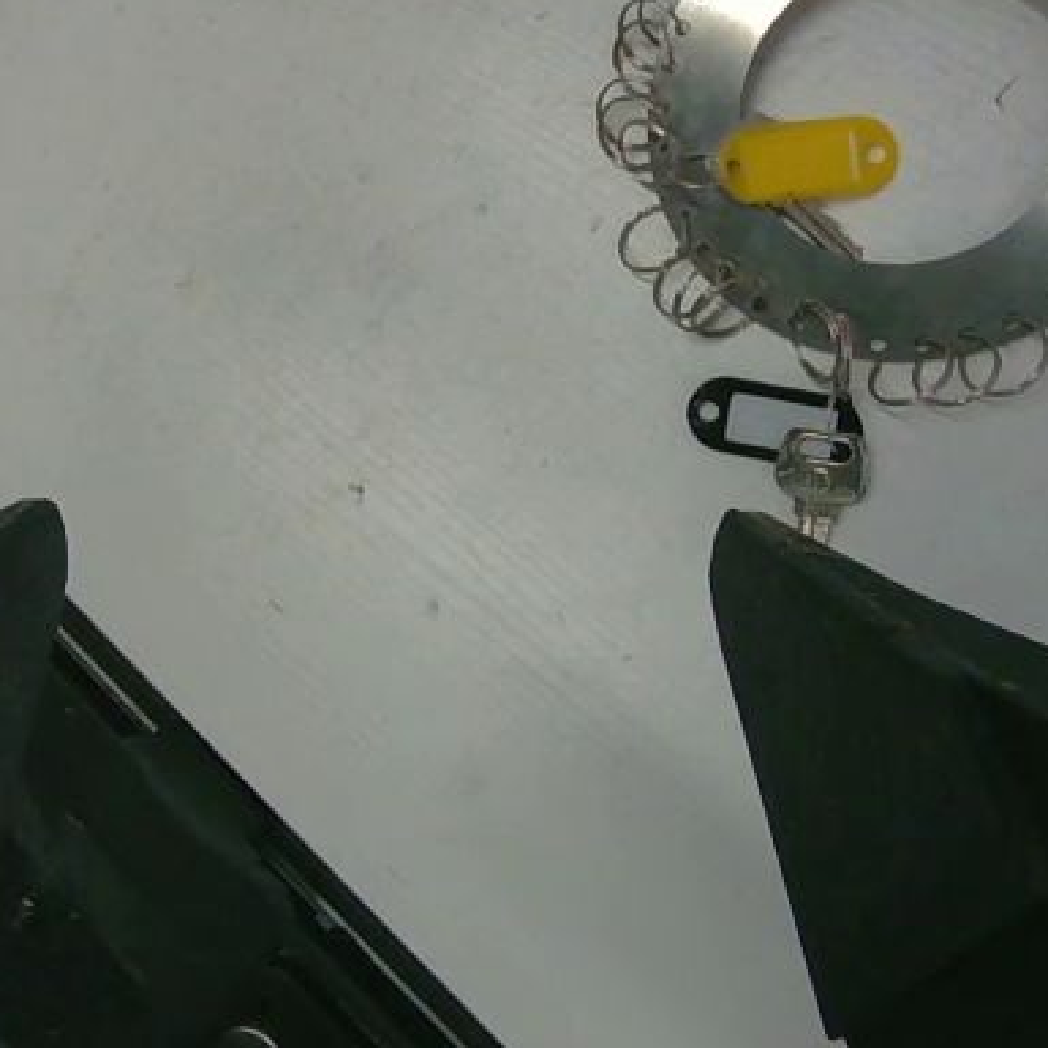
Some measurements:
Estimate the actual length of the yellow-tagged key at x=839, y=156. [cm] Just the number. 4.9
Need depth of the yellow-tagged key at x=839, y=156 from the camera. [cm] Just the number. 30.0
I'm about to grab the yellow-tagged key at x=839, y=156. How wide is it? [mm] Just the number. 22
